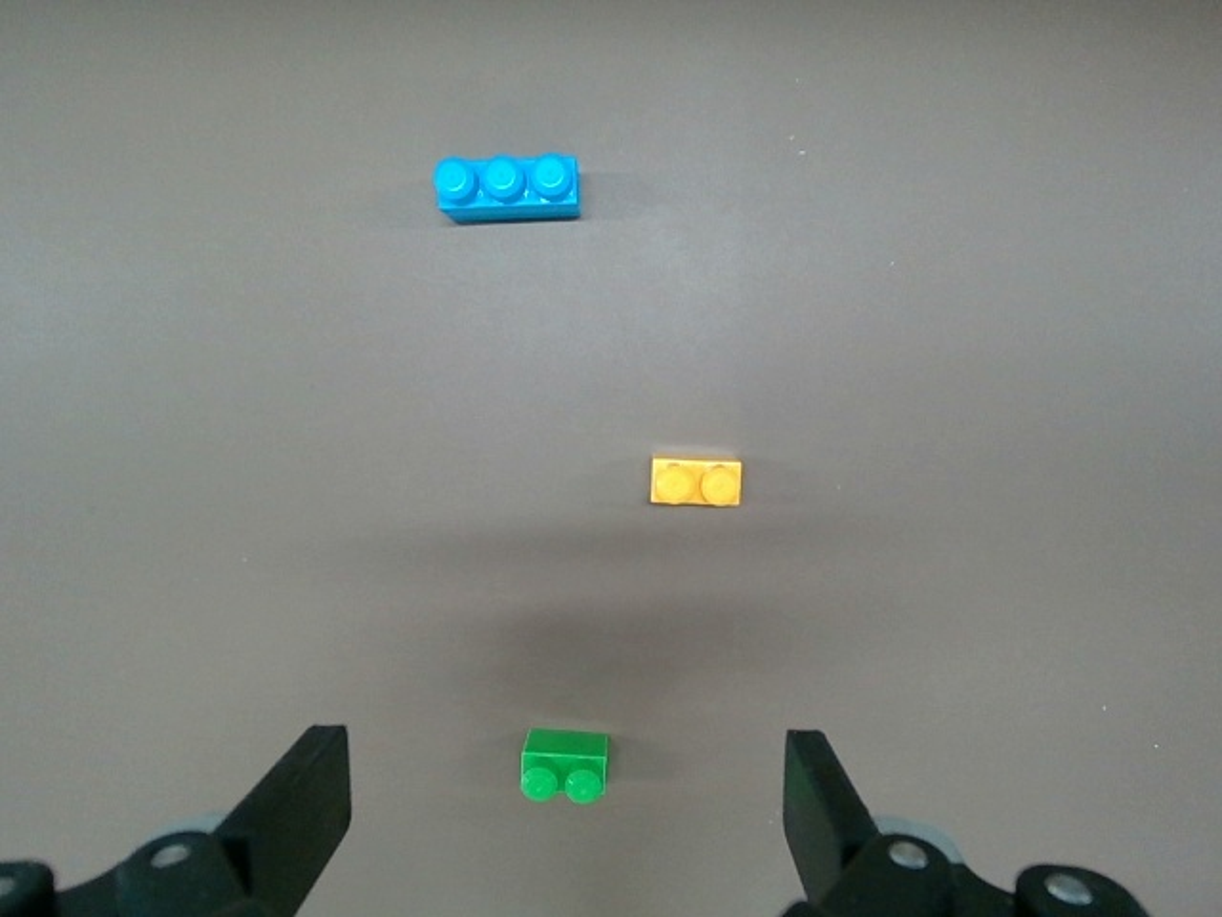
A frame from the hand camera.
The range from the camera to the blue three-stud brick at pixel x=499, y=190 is 48.5 cm.
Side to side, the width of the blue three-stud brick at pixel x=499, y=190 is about 4.6 cm.
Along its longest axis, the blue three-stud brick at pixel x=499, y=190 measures 9.3 cm.
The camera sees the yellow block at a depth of 51.3 cm.
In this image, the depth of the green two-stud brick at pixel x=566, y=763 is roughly 54.7 cm.
